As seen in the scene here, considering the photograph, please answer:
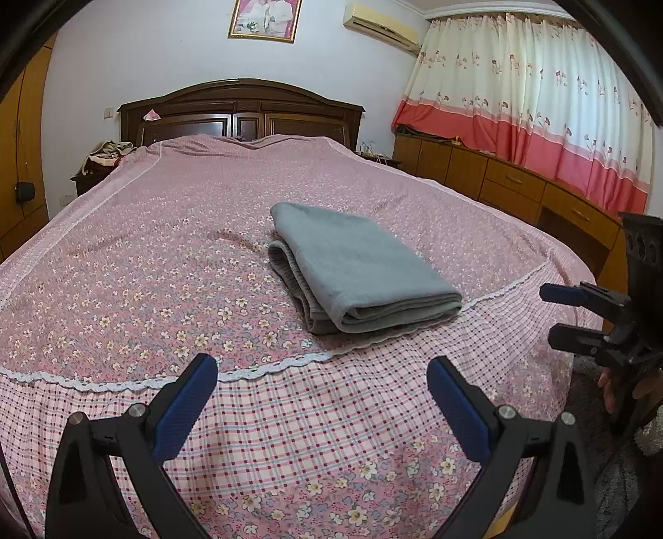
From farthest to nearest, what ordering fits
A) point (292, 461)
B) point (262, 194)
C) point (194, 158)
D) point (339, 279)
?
point (194, 158), point (262, 194), point (339, 279), point (292, 461)

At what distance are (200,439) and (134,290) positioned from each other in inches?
7.58

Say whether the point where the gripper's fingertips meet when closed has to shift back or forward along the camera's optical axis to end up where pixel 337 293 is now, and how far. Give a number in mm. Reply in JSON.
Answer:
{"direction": "forward", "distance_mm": 59}

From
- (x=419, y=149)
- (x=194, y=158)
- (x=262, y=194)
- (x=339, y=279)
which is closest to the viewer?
(x=339, y=279)

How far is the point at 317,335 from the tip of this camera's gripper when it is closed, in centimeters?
8.6

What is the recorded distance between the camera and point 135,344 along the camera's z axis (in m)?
0.172

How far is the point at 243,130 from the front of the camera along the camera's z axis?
5.409 feet

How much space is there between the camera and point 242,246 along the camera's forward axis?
0.338m

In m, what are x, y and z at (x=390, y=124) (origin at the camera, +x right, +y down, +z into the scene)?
(0.750, -1.697, 2.244)

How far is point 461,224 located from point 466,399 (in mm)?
558

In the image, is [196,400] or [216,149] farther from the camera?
[216,149]

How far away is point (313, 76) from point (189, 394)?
2.430m

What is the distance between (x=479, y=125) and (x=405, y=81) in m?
1.035

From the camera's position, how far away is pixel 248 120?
1.632 metres

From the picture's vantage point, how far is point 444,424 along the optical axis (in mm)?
149

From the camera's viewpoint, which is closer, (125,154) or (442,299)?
(442,299)

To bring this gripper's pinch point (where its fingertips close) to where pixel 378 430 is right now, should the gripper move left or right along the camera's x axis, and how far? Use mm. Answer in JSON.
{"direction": "right", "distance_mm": 40}

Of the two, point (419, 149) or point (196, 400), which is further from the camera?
point (419, 149)

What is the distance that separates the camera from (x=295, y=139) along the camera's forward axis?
5.285 feet

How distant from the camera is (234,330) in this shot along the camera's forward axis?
0.686 ft

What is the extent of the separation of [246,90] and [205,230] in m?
1.860

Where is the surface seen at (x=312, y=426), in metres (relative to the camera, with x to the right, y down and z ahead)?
(-0.005, 0.094, 0.146)

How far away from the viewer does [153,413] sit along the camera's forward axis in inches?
2.42

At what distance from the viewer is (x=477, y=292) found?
0.299m

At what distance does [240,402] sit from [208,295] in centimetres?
13.0

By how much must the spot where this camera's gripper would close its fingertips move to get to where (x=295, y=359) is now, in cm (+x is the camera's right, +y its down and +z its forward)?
(-1.9, 2.5, 5.9)

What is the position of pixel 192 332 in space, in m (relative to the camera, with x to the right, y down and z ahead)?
(-0.111, 0.043, 0.198)
